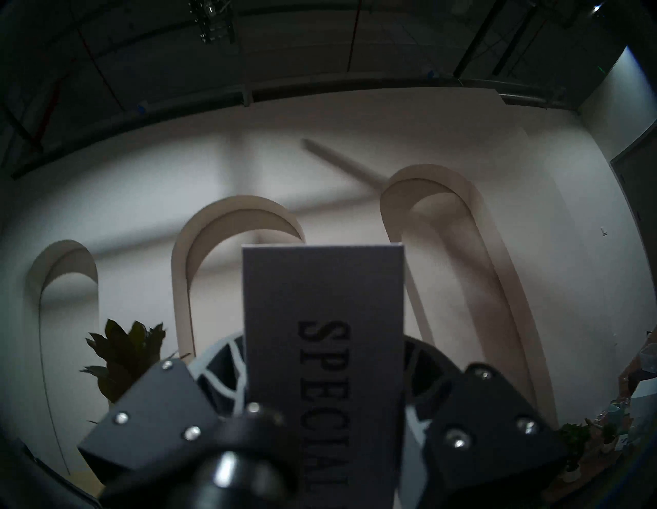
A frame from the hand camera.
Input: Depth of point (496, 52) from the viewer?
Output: 2.780 m
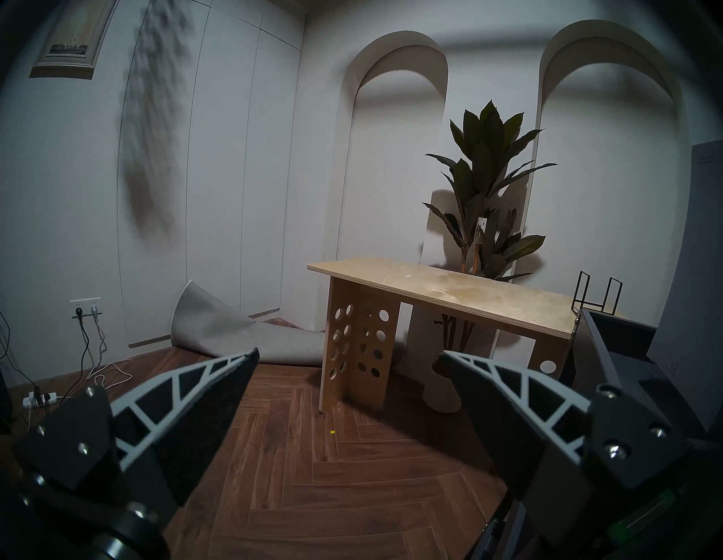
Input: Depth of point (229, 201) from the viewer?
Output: 1.811 m
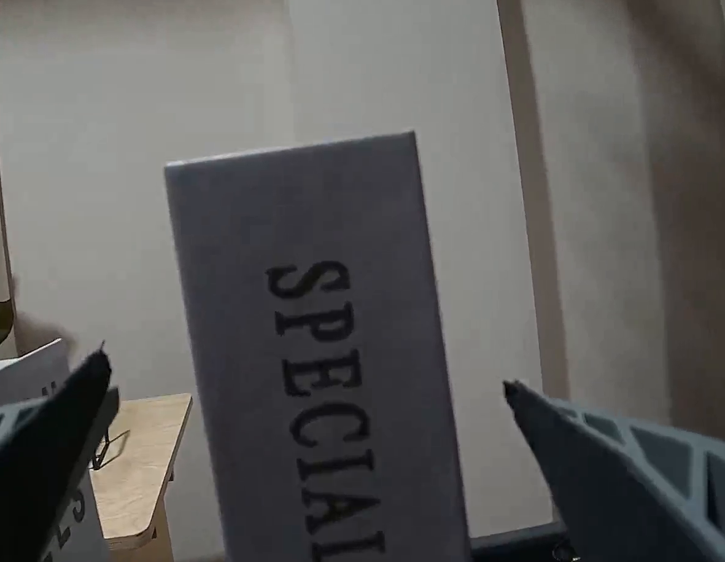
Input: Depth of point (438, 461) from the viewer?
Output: 0.099 m
